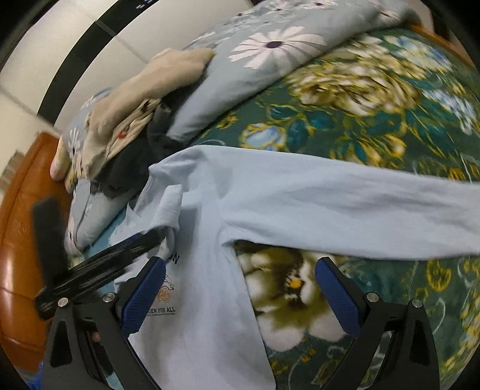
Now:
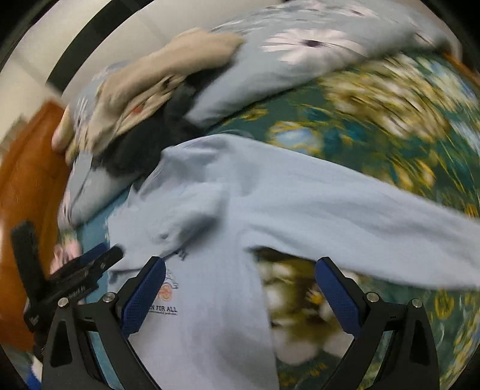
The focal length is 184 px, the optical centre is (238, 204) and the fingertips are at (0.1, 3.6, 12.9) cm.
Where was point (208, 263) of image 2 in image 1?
[196, 262]
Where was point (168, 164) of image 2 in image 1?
[155, 180]
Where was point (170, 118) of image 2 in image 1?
[152, 139]
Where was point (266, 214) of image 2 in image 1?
[241, 211]
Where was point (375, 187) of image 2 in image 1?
[341, 169]
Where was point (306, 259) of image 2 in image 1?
[280, 246]
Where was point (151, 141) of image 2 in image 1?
[139, 161]
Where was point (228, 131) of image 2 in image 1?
[204, 142]
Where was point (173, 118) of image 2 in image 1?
[155, 137]
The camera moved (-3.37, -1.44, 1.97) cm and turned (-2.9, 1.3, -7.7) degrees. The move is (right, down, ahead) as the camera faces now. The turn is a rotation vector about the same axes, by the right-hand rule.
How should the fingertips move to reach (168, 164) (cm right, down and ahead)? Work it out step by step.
Same point in image 1: (155, 180)
Lens distortion: too large to triangulate
Estimated depth ~ 27.6 cm
Right of the camera ~ -11.3 cm
Down from the camera ~ -6.6 cm
From the fingertips = (right, down, depth) - fingertips = (-11.3, -6.6, 27.6) - (0.1, 3.6, 12.9) = (-11.4, -10.2, 14.7) cm
Between the fingers? no
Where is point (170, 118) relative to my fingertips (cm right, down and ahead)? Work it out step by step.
Same point in image 1: (152, 139)
Lens distortion: too large to triangulate
Estimated depth ~ 26.2 cm
Right of the camera ~ -11.1 cm
Down from the camera ~ -14.0 cm
From the fingertips = (right, down, depth) - fingertips = (-11.1, -14.0, 26.2) - (0.1, 3.6, 12.9) = (-11.2, -17.6, 13.3) cm
Between the fingers? no
